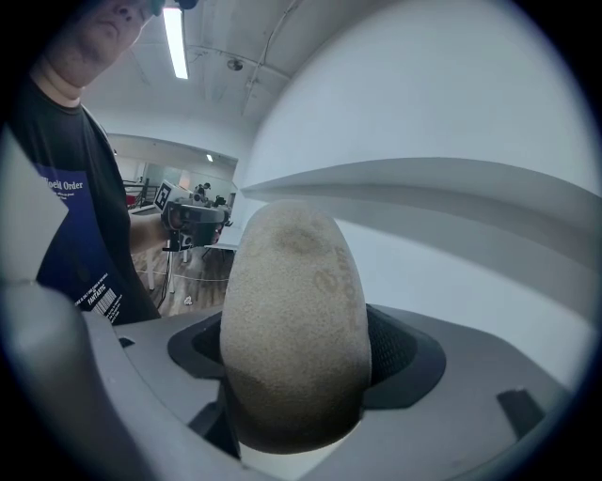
Input: Work out whether the spot at [186, 205] or the case at pixel [296, 320] is the more distant one.
Output: The spot at [186, 205]
Input: camera to the spot at [302, 134] distance pls
Output: 71 cm
Input: Depth to the spot at [292, 185], please.
Output: 104 cm
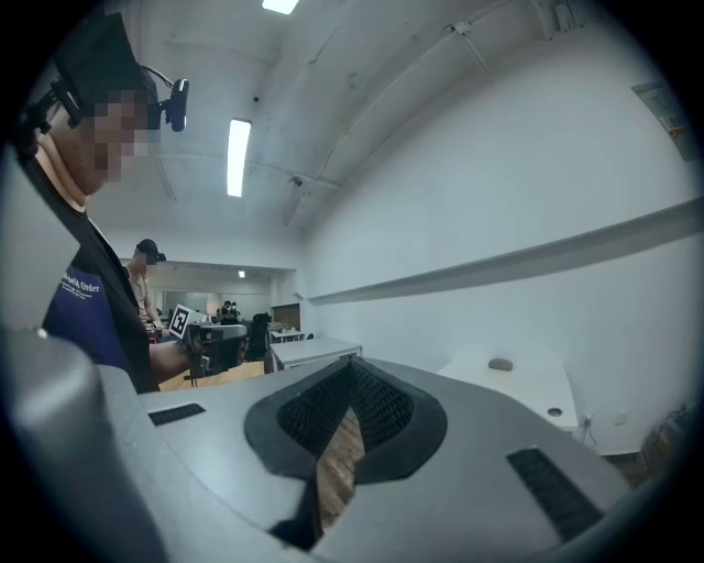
Input: Work out whether the spot at [355, 143] or the spot at [473, 236] is the more distant one.
Output: The spot at [355, 143]
Input: camera to the spot at [318, 298] distance pls
Output: 341 cm
Input: Depth to the spot at [435, 242], please.
Output: 127 cm
